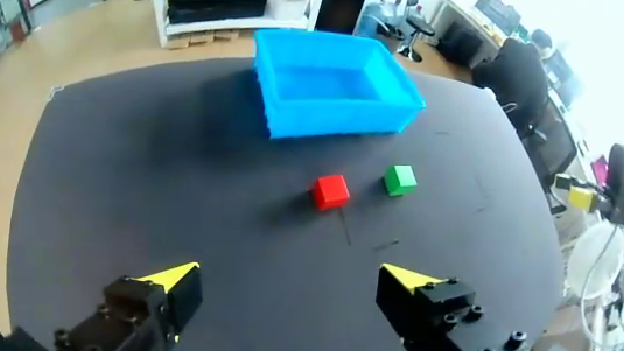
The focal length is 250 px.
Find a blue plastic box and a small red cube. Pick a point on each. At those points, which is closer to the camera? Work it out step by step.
Blue plastic box: at (325, 82), depth ≈ 38.6 cm
Small red cube: at (330, 192), depth ≈ 26.3 cm
Compare the depths: 26.3 < 38.6
Closer to the camera: small red cube
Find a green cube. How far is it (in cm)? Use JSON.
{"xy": [400, 181], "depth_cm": 28.6}
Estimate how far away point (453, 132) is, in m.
0.41
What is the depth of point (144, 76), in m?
0.34
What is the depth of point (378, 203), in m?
0.30
